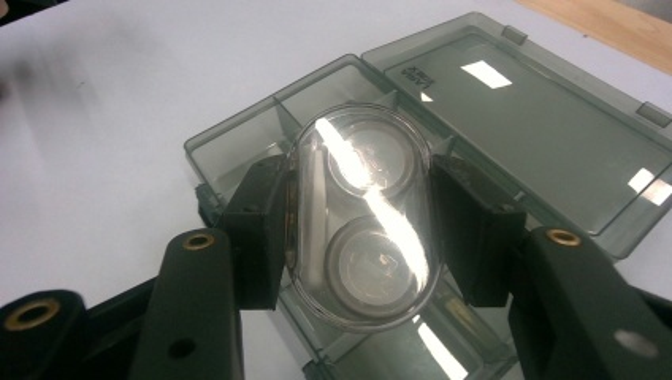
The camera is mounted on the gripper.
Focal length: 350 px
Length of the straight line joining pixel x=561, y=84 and pixel x=357, y=83, in millimeters? Digits only.
160

Between pixel x=316, y=173 and pixel x=630, y=116, which is at greater depth?
pixel x=630, y=116

Along the viewing direction, how far away is pixel x=349, y=45, in millimeters? Digits only.
309

What's the z-distance of pixel x=357, y=83 from the camera, in millimeters? Digits only.
247

Does pixel x=561, y=84 fall at a range of less than 400 mm from the camera?
Yes.

Estimate the distance from the camera to pixel x=580, y=268. In millimeters, please. Digits only.
61

